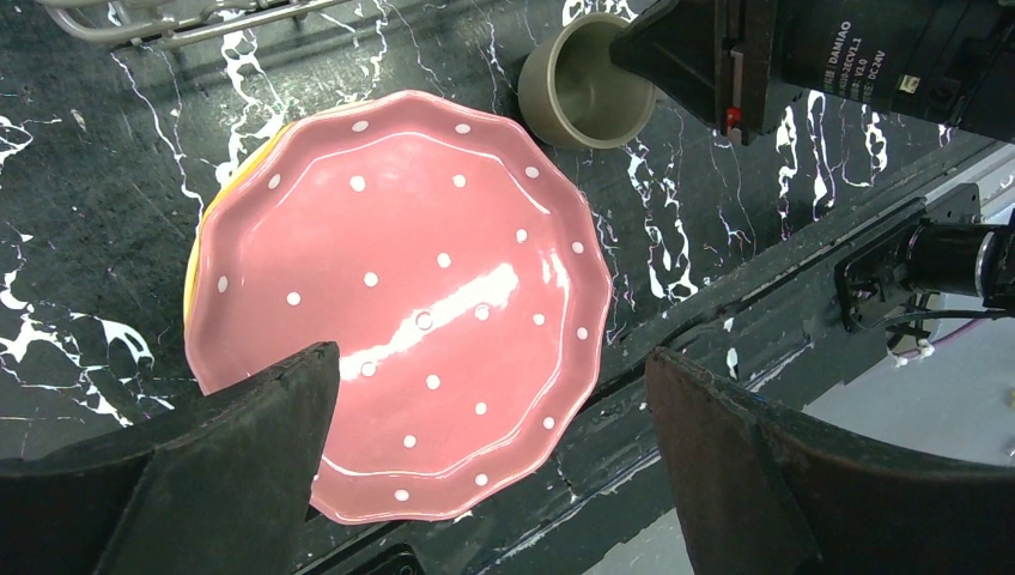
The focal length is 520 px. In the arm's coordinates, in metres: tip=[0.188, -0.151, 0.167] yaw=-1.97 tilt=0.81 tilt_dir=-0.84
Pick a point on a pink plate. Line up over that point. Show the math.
Pink plate: pixel (400, 244)
Where the gripper would land: (400, 297)
Error right in the image ≈ 0.001 m
Error up in the image ≈ 0.024 m
Image right, in the arm's axes = (cos(yaw), sin(yaw)) = (cos(-1.97), sin(-1.97)) = (-0.389, -0.921)
Image up, in the arm's axes = (-sin(yaw), cos(yaw)) = (0.921, -0.389)
Move = error right * image right + error up * image up = 0.001 * (-0.389, -0.921) + 0.024 * (0.921, -0.389) = (0.022, -0.010) m
Target = tip + move = (0.188, -0.151) + (0.022, -0.010) = (0.210, -0.161) m
Length of the move = sqrt(0.022^2 + (-0.010)^2) = 0.024 m
Lined up already (within 0.02 m)? 0.024 >= 0.02, so no
